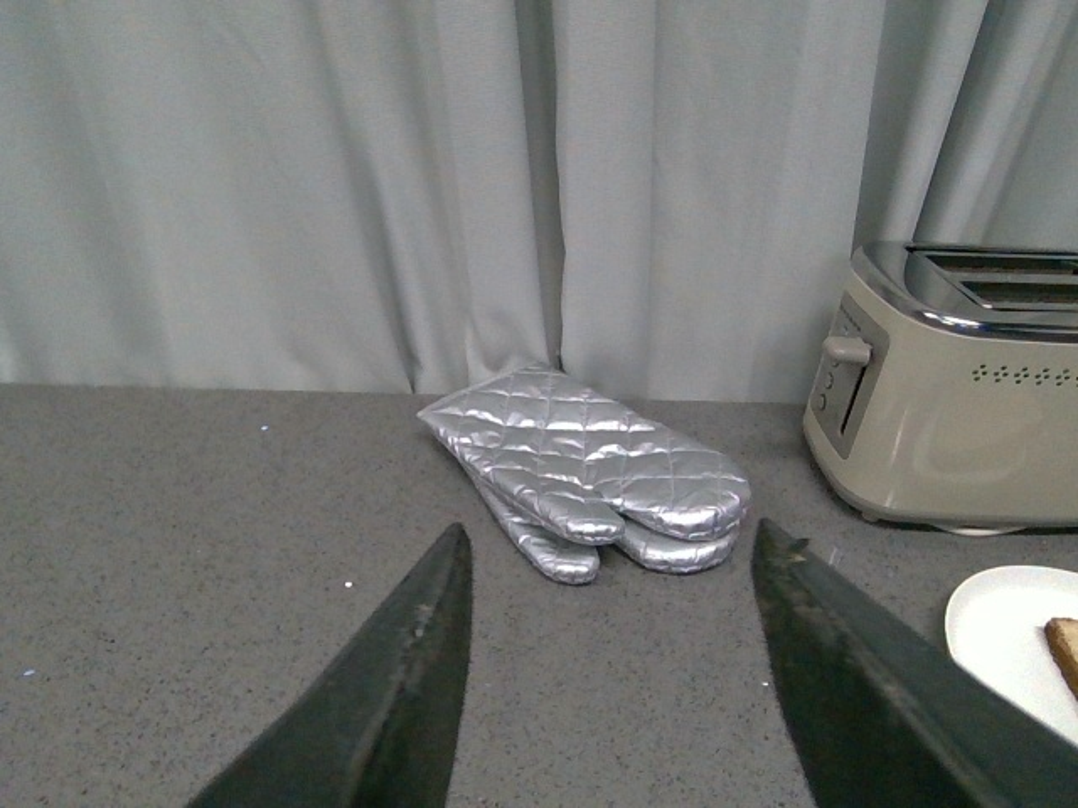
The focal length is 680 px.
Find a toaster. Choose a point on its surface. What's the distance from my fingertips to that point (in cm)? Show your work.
Where the fingertips would meet: at (606, 535), depth ≈ 10.2 cm
Toaster: at (940, 413), depth ≈ 46.4 cm
Ahead = object depth − fingertip depth = 46.4 − 10.2 = 36.2 cm
Right of the fingertips ≈ 26.9 cm
Down from the fingertips ≈ -1.9 cm
Distance = √(ahead² + right² + down²) = √(36.2² + 26.9² + (-1.9)²) = 45.1 cm
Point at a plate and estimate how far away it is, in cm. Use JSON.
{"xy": [1001, 606], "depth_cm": 45.7}
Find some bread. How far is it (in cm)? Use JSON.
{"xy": [1061, 630], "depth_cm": 42.6}
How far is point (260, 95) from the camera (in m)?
0.536
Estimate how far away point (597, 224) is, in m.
0.573
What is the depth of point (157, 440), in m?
0.613
